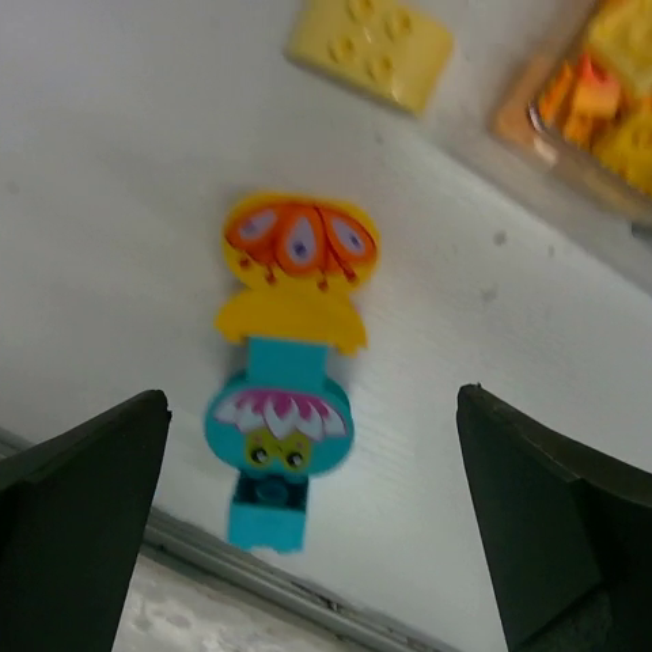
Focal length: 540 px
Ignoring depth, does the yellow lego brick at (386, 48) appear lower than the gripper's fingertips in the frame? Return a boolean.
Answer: False.
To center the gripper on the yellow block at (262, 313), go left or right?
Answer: Left.
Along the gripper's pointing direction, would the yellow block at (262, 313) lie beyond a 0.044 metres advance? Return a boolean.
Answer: True
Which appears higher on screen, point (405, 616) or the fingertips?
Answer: The fingertips.
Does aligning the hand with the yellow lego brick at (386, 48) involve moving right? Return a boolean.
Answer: True
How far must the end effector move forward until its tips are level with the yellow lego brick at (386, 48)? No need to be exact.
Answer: 13 centimetres.
